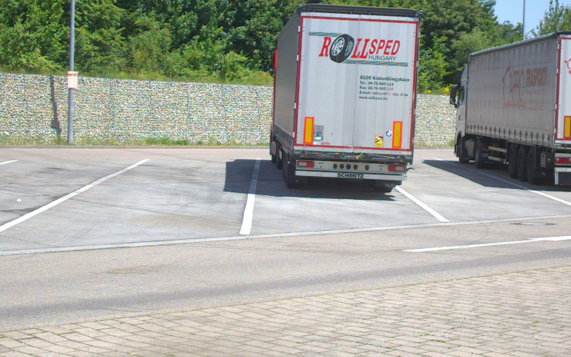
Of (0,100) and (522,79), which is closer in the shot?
(522,79)

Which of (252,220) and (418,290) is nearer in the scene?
(418,290)

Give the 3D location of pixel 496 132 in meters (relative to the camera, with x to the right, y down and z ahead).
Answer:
(6.88, -1.48, 41.65)

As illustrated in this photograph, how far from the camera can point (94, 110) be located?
4922 cm

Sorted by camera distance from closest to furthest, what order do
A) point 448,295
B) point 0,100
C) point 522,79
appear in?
point 448,295
point 522,79
point 0,100

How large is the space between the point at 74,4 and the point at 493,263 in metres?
40.8

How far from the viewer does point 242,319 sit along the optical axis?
930 centimetres

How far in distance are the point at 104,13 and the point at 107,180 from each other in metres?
25.0

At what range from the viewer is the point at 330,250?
1665 cm

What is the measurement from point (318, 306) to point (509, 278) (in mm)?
2820

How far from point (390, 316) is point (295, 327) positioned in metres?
1.04

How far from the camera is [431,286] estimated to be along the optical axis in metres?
11.3

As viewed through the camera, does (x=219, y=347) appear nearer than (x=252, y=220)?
Yes

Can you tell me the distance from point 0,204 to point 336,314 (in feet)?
44.6

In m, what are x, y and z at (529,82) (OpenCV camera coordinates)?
(7.01, -2.73, 36.70)

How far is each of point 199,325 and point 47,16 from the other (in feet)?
141

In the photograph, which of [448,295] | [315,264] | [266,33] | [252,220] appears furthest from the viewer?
[266,33]

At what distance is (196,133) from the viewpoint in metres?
52.7

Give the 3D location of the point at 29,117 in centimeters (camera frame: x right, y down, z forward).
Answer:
(-945, -224, 4708)

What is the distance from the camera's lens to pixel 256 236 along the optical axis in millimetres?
18977

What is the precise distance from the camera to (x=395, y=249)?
16732mm

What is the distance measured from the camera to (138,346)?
26.8 feet

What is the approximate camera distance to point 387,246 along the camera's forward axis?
17312mm
